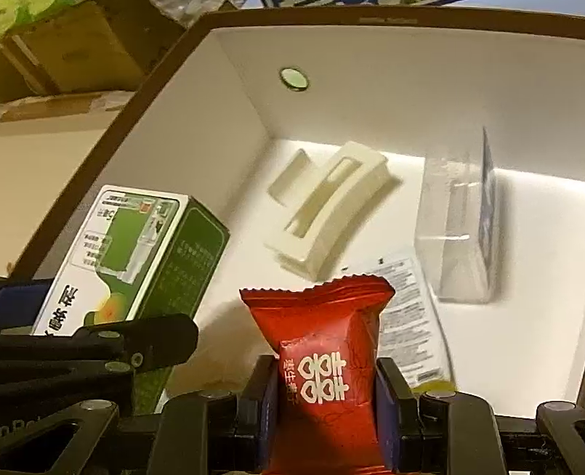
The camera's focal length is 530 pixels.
Given the spot at 57,51 and the spot at 329,301, the farther one from the lens is the spot at 57,51.
Given the spot at 57,241 and the spot at 67,310, the farther one from the lens is the spot at 57,241.
Given the spot at 266,401 and the spot at 456,338, the farther one from the lens is the spot at 456,338.
The z-distance from the camera to the spot at 562,450 is 2.8 inches.
